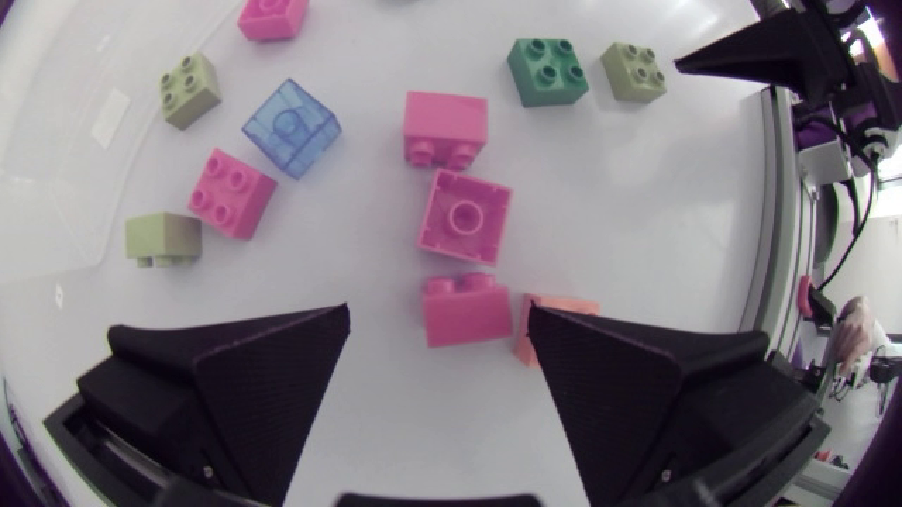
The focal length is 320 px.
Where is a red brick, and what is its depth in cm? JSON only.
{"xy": [465, 310], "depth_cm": 10.8}
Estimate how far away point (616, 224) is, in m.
0.15
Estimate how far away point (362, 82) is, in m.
0.14
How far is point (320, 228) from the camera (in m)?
0.14
